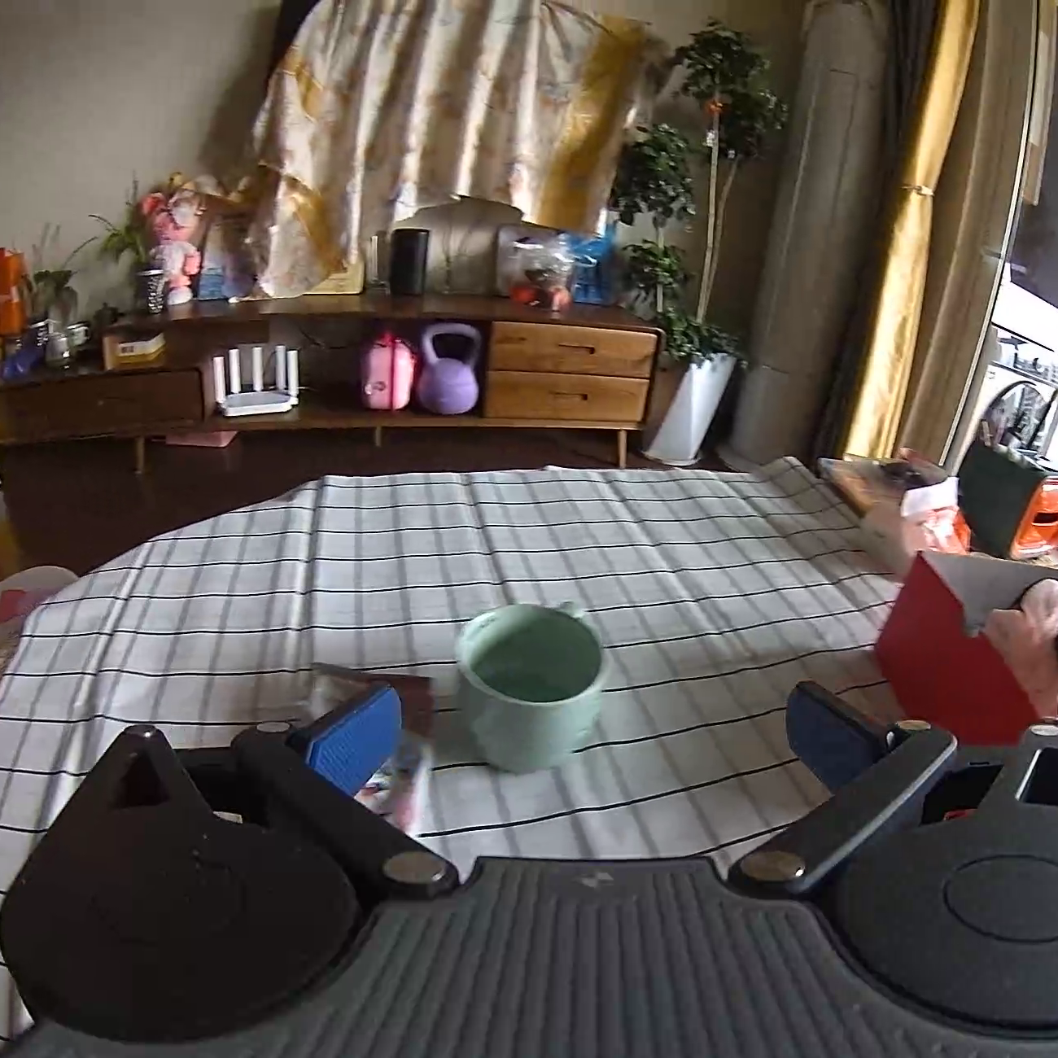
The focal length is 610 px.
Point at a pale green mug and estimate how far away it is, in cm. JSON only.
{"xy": [530, 666], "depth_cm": 38.4}
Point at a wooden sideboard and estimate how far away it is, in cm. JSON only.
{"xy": [575, 369], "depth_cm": 172.0}
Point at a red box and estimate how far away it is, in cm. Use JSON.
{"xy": [942, 666], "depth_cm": 40.0}
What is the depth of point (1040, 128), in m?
1.611
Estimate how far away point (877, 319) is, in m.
1.607
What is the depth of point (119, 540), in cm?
119.8
